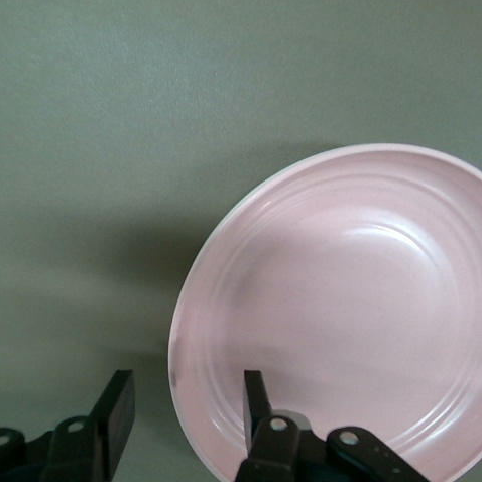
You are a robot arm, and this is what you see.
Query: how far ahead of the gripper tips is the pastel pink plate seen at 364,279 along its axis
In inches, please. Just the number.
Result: 2.0
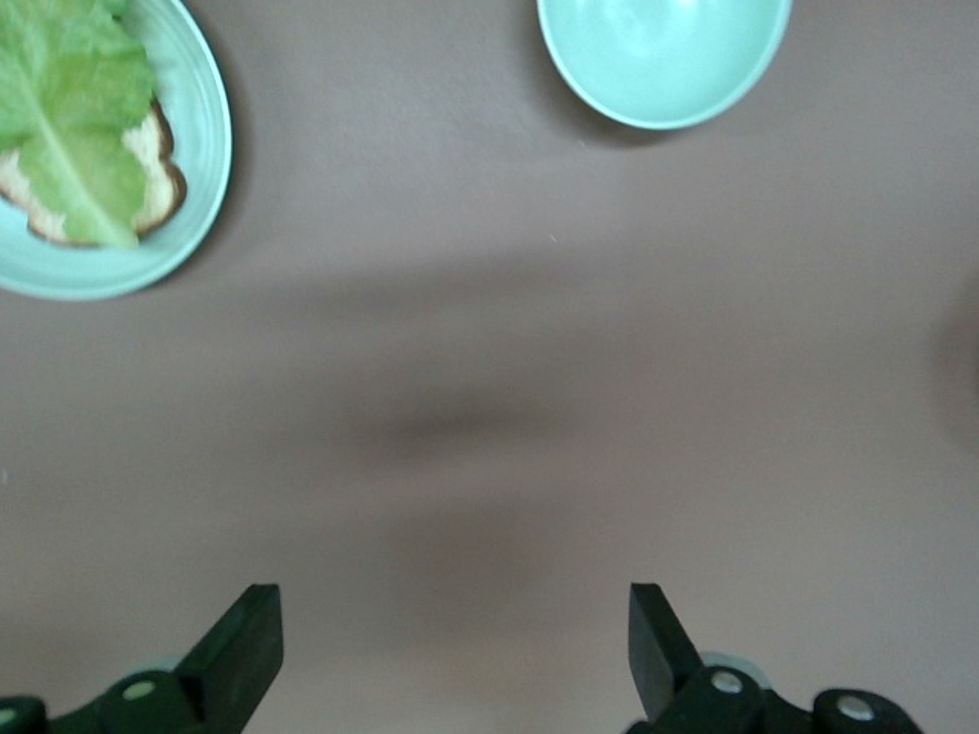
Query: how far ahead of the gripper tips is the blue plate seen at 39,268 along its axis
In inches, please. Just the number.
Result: 7.7
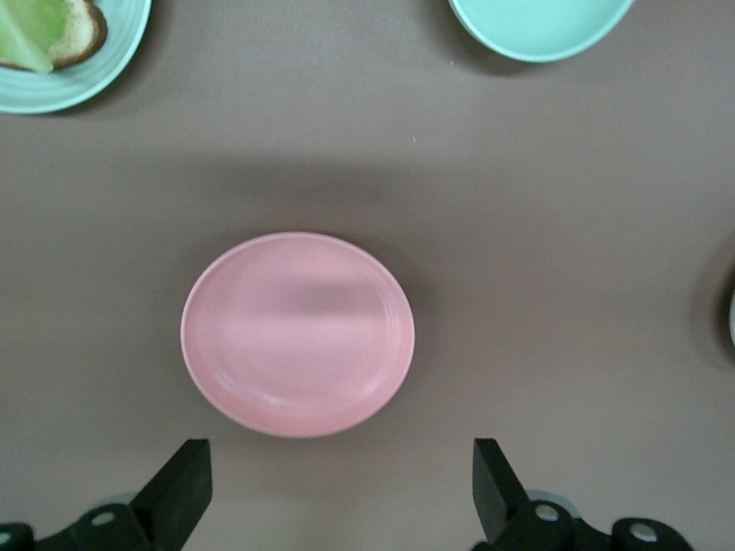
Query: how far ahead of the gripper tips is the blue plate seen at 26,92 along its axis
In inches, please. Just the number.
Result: 6.1
